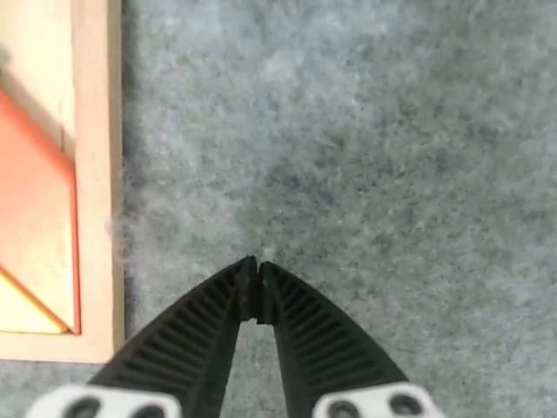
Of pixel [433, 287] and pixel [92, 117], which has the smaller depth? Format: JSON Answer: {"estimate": "pixel [92, 117]"}
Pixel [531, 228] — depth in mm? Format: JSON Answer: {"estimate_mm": 128}
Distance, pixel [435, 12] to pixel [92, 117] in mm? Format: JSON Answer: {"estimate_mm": 100}
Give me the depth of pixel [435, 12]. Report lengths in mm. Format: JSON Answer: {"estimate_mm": 112}
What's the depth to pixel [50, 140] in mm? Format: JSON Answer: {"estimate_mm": 112}
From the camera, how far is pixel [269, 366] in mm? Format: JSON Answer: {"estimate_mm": 133}
